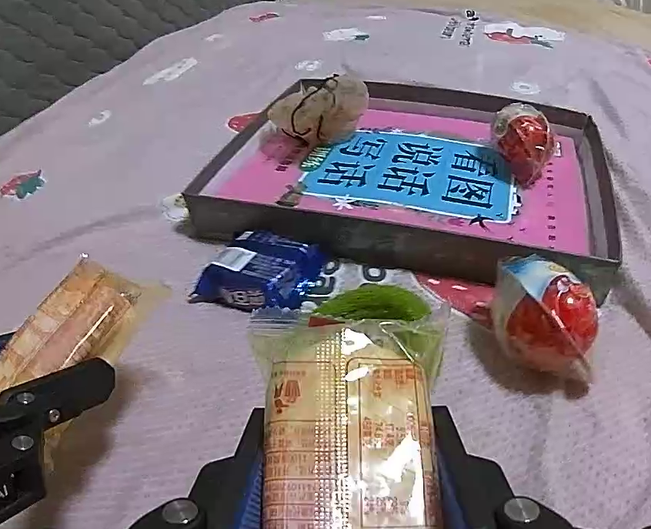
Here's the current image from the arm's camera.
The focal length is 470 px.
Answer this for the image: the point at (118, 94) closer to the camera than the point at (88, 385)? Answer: No
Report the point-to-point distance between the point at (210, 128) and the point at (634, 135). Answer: 443 mm
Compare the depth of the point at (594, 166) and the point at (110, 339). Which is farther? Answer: The point at (594, 166)
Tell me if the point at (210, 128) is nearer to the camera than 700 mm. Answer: Yes
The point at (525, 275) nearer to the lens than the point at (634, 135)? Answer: Yes
